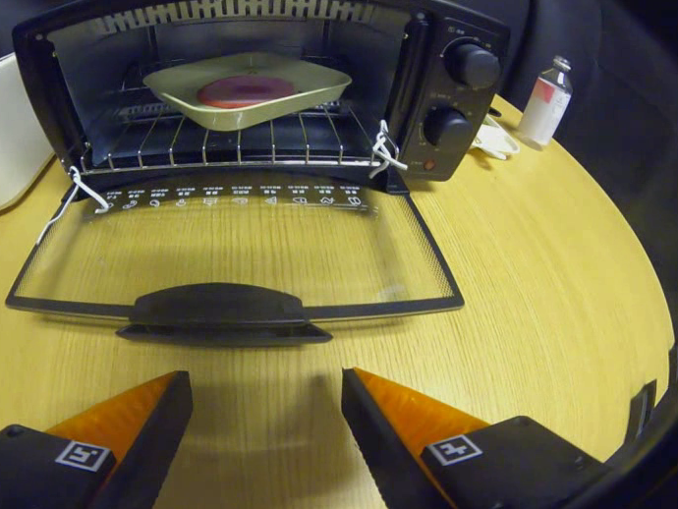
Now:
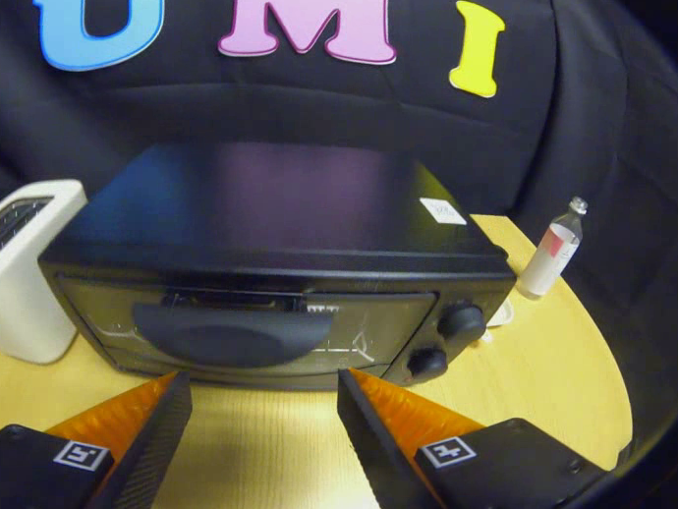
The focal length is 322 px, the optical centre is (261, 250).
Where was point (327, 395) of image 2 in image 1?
[351, 243]
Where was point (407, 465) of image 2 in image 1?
on the gripper
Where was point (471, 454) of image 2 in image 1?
on the gripper
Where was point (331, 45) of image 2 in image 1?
out of view
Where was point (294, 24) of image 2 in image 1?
out of view
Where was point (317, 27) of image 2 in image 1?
out of view
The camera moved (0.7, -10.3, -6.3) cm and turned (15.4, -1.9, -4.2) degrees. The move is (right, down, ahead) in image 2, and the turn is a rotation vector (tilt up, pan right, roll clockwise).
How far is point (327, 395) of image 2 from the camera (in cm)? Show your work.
In image 1: (351, 243)
Lens distortion: too large to triangulate
Estimated depth ~ 28.3 cm
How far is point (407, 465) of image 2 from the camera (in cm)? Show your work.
In image 1: it moves with the camera, so can't triangulate
Estimated depth ~ 6.5 cm
